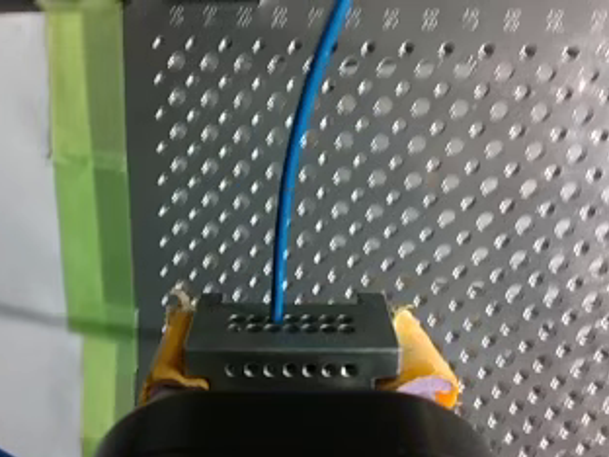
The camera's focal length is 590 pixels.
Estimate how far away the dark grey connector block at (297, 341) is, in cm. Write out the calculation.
True size ~ 4.2 cm
Edge pixels: (188, 341), (395, 341)
Apparent size = 395 - 188 = 207 px
Depth = focal length * true size / apparent size = 590 * 4.2 / 207 = 12.0 cm
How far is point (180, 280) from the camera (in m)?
0.376
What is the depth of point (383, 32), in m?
0.309
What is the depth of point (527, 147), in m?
0.308
